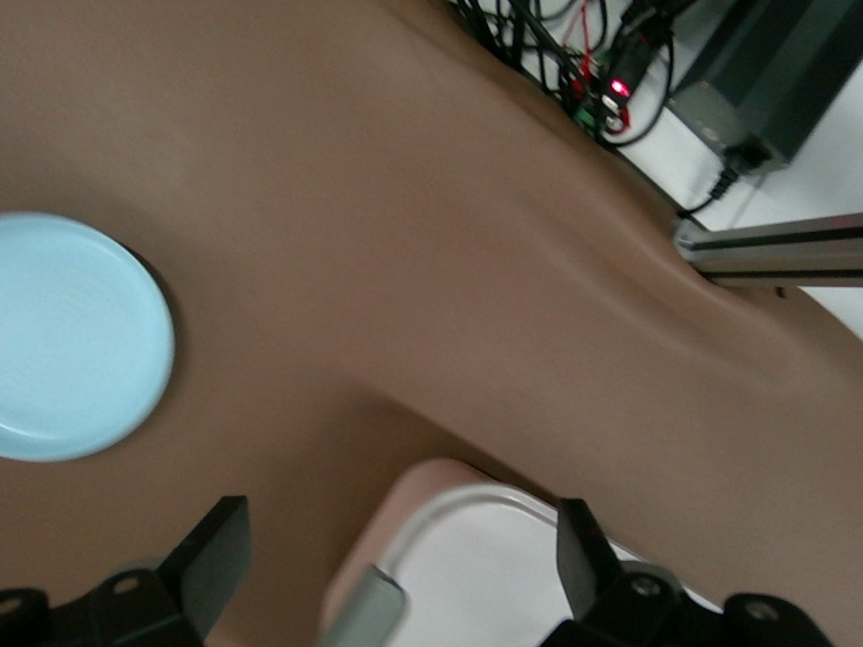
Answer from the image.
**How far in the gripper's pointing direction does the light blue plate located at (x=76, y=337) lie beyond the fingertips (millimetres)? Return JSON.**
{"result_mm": 243}

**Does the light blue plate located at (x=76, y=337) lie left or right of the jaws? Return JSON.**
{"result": "left"}

